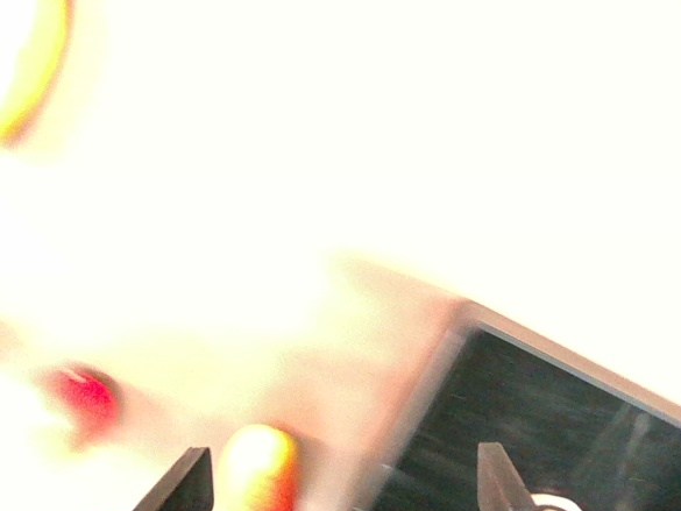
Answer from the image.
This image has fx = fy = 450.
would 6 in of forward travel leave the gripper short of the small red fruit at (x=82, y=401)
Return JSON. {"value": true}
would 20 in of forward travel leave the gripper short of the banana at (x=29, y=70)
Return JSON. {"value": false}
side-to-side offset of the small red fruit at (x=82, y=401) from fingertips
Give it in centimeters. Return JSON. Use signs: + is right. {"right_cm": -25.0}
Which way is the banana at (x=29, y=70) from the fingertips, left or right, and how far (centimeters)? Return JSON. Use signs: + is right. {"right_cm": -25.7}
